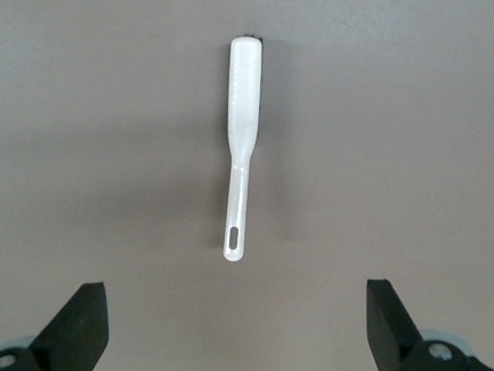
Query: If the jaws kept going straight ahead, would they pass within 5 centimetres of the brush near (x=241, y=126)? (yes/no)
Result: yes
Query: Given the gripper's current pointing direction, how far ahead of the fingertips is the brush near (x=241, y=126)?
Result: approximately 38.5 centimetres
